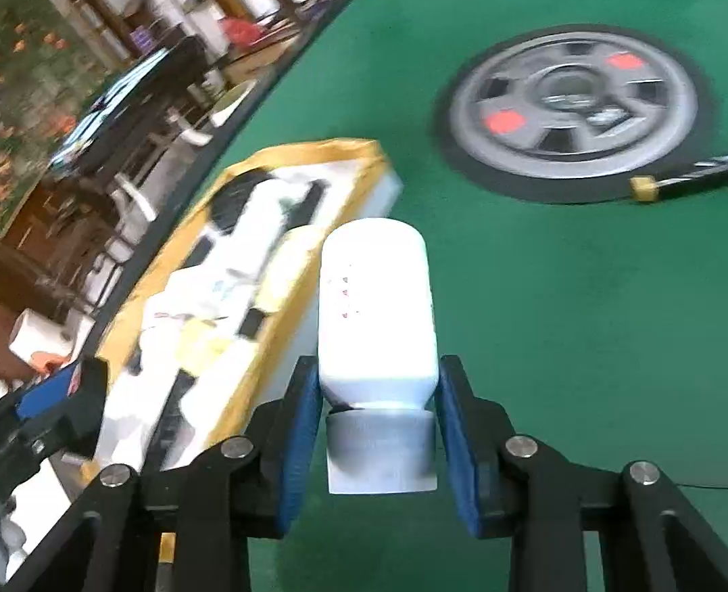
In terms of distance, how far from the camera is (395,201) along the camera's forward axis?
291 mm

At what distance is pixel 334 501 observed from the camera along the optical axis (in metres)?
0.200

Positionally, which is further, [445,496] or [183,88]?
[183,88]

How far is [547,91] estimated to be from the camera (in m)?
0.271

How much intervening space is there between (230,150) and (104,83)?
3.124 metres

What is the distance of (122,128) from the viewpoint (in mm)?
1408

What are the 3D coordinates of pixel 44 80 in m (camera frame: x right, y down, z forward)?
(-2.386, -1.493, 2.075)

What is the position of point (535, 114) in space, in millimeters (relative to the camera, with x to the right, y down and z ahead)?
(125, -131, 265)

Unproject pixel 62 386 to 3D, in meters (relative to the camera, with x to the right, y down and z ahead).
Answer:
(-0.182, 0.059, 0.200)

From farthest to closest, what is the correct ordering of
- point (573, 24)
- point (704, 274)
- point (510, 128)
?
point (573, 24) → point (510, 128) → point (704, 274)

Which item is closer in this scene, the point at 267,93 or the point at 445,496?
the point at 445,496

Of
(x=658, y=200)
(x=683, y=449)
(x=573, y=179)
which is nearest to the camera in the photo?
(x=683, y=449)

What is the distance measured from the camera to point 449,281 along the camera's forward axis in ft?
0.771

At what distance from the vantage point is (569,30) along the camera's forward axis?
299 mm

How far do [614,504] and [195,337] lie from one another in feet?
0.870

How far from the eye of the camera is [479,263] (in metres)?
0.231

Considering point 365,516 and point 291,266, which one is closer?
point 365,516

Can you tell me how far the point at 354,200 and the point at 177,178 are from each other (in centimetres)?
255.8

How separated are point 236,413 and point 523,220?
0.630 ft

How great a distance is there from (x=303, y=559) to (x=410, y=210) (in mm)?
228

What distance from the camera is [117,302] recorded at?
0.415m

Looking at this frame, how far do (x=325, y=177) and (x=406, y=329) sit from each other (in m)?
0.235

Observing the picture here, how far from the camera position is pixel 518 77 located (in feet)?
0.967
